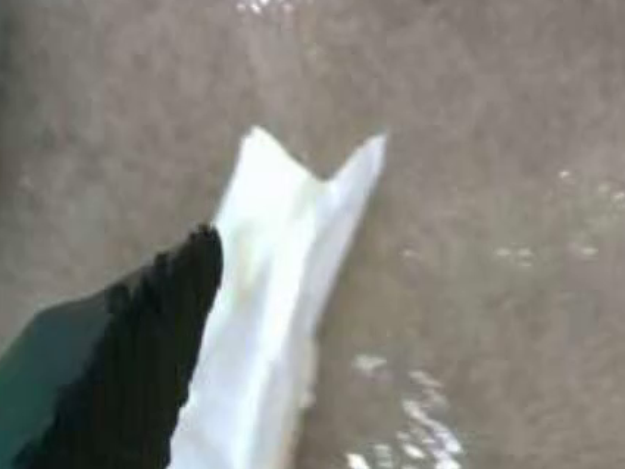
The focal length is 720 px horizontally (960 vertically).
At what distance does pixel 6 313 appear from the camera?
33.7cm

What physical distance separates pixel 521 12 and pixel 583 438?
0.205 m

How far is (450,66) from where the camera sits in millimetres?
388

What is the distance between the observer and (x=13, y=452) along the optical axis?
8.0 centimetres

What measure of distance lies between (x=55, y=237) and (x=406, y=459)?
0.180m

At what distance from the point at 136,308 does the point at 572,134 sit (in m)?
0.303

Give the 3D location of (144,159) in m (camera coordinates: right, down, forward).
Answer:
(-0.079, -0.027, 0.374)

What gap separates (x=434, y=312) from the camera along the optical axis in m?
0.314

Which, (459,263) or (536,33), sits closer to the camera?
(459,263)

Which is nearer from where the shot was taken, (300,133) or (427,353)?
(427,353)

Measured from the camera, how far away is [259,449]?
0.890ft

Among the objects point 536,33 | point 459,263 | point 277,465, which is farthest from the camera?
point 536,33

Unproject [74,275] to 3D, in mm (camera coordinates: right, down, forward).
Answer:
(-102, 14, 344)

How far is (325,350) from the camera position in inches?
12.24

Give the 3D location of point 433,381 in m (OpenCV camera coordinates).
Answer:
(0.051, 0.047, 0.298)

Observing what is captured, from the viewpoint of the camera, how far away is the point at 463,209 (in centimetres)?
34.0

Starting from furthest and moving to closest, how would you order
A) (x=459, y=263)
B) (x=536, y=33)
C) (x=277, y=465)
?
(x=536, y=33), (x=459, y=263), (x=277, y=465)

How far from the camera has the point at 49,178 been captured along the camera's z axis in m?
0.373

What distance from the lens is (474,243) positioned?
33.0 centimetres

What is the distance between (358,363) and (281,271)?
44 mm

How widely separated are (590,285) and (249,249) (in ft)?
0.499

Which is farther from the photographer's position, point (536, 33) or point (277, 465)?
point (536, 33)

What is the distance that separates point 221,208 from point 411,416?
0.108 metres
